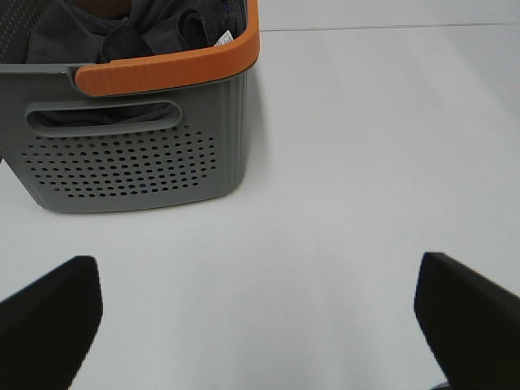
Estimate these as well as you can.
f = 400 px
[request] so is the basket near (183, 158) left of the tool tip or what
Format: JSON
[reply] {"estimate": true}
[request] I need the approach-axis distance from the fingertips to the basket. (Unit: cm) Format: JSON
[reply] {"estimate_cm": 26.7}
